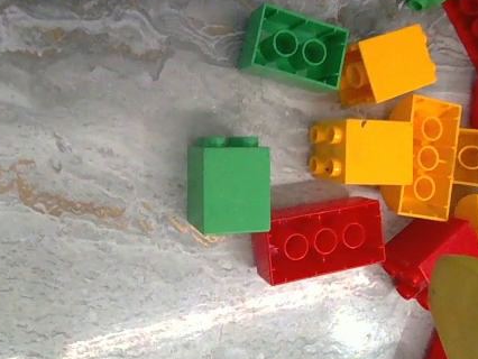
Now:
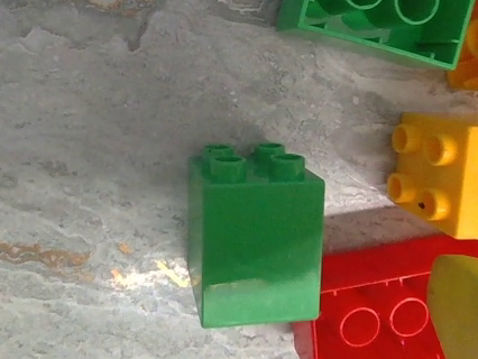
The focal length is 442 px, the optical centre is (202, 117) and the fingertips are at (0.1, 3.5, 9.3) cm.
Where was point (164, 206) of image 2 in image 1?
[172, 177]
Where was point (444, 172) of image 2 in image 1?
[336, 147]
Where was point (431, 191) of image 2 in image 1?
[330, 159]
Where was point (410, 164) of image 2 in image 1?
[320, 149]
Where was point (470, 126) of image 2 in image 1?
[347, 119]
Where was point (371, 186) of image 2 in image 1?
[300, 167]
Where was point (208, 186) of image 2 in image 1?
[204, 149]
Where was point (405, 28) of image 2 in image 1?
[310, 69]
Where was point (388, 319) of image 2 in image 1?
[313, 242]
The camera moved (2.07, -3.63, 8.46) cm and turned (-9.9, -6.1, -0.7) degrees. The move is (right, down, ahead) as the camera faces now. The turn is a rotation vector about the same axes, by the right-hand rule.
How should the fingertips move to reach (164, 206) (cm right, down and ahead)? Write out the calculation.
Match in image 1: (172, 177)
Lens distortion: small
With the camera's turn undone = (172, 177) rotated by (9.9, 6.1, 0.7) degrees = (219, 100)
Disparity in y = 100 - 206 = -106 px
Pixels from centre = 100 - 117 = -17 px
Depth = (focal length * move down - pixels from centre * move ahead) / disparity = (442 * (-3.63) - (-17) * 8.46) / (-106) = (-1604.46 - (-143.82)) / (-106) = -1460.64 / (-106) = 13.8 cm
Right of the camera = (x - centre x) * depth / focal length = (164 - 202) * 13.8 / 442 = -1.2 cm
Down from the camera = (y - centre y) * depth / focal length = (206 - 117) * 13.8 / 442 = 2.8 cm
Offset = (right, down, depth) - fingertips = (-1.2, 2.8, 13.8) - (0.1, 3.5, 9.3) = (-1.3, -0.7, 4.5) cm
Between the fingers? no
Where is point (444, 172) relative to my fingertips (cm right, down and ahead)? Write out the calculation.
Match in image 1: (336, 147)
Lens distortion: small
With the camera's turn undone = (336, 147) rotated by (9.9, 6.1, 0.7) degrees = (390, 72)
Disparity in y = 72 - 172 = -100 px
Pixels from centre = 72 - 117 = -45 px
Depth = (focal length * move down - pixels from centre * move ahead) / disparity = (442 * (-3.63) - (-45) * 8.46) / (-100) = (-1604.46 - (-380.7)) / (-100) = -1223.76 / (-100) = 12.2 cm
Right of the camera = (x - centre x) * depth / focal length = (444 - 202) * 12.2 / 442 = 6.7 cm
Down from the camera = (y - centre y) * depth / focal length = (172 - 117) * 12.2 / 442 = 1.5 cm
Offset = (right, down, depth) - fingertips = (6.7, 1.5, 12.2) - (0.1, 3.5, 9.3) = (6.6, -2.0, 2.9) cm
Between the fingers? no
